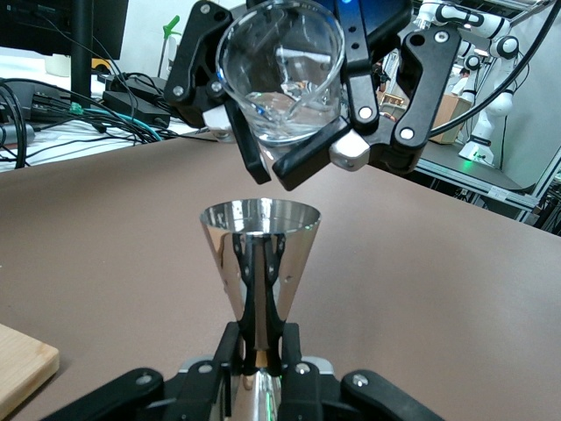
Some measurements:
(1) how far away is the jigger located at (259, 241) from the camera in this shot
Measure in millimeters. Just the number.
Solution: 115
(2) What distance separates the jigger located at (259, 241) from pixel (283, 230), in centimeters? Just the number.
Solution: 4
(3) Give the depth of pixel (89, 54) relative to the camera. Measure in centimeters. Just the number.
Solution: 76
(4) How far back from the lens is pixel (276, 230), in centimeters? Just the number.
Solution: 15
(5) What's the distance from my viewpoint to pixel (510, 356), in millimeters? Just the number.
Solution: 410
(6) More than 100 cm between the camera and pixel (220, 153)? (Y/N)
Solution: N
